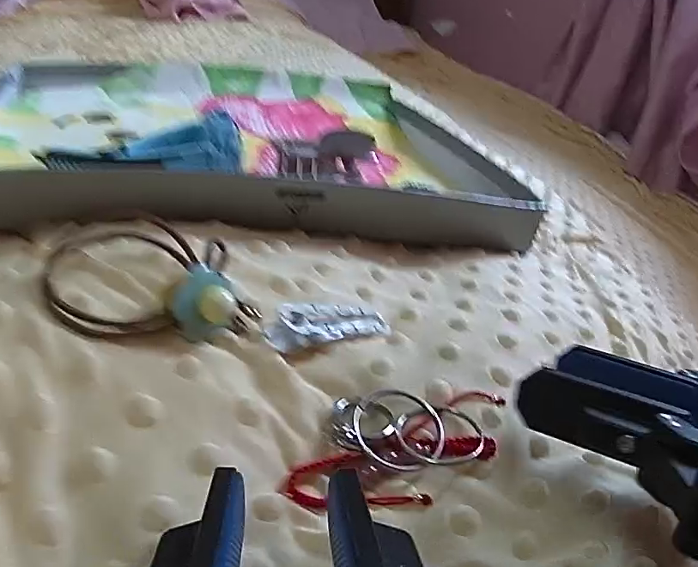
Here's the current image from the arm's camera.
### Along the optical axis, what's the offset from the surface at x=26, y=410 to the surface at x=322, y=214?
In this image, the surface at x=322, y=214 is behind the surface at x=26, y=410 by roughly 13.5 cm.

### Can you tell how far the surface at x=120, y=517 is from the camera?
The camera depth at the surface at x=120, y=517 is 11.3 cm.

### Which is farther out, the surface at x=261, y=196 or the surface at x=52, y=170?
From the camera's viewpoint, the farther of the surface at x=261, y=196 and the surface at x=52, y=170 is the surface at x=261, y=196.

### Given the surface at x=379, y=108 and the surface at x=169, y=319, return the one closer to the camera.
Looking at the surface at x=379, y=108 and the surface at x=169, y=319, what sits nearer the lens is the surface at x=169, y=319.

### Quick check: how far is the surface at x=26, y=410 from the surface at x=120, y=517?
Taking depth into account, the surface at x=26, y=410 and the surface at x=120, y=517 are 4.1 cm apart.

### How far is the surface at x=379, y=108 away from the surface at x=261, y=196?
A straight line from the surface at x=379, y=108 to the surface at x=261, y=196 would be 29.3 cm long.

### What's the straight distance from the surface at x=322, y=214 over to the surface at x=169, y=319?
As the crow flies, the surface at x=322, y=214 to the surface at x=169, y=319 is 11.3 cm.

